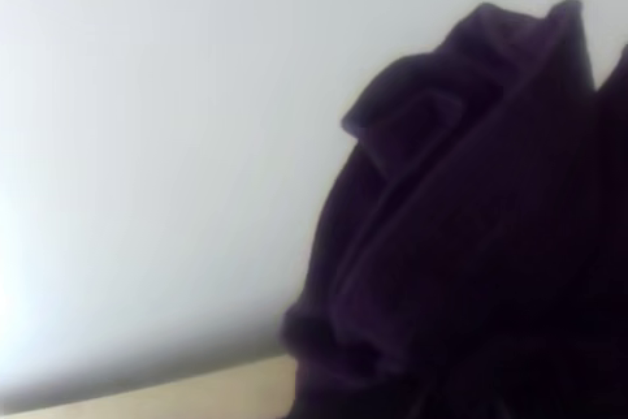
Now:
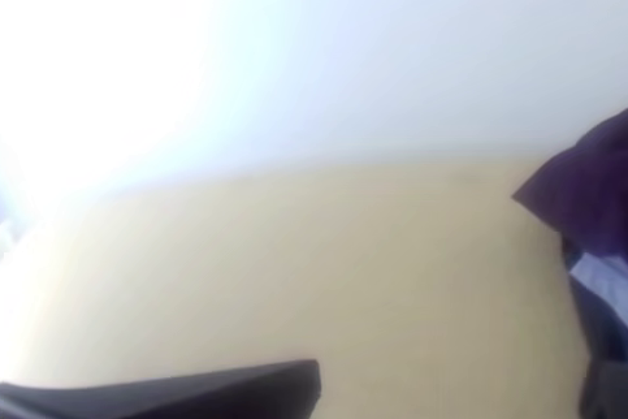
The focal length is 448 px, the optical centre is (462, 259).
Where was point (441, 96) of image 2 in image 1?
[227, 258]
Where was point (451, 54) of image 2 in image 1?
[215, 210]
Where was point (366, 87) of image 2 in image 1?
[145, 268]
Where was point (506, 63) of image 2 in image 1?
[284, 202]
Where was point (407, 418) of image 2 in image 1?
out of view
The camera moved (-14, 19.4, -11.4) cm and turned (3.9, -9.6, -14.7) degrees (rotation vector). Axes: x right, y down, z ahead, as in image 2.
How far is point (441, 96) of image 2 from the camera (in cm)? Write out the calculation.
In image 1: (227, 258)
Lens distortion: too large to triangulate
Estimated depth ≈ 57.2 cm
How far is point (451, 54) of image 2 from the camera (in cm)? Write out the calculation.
In image 1: (215, 210)
Lens distortion: too large to triangulate
Estimated depth ≈ 53.1 cm
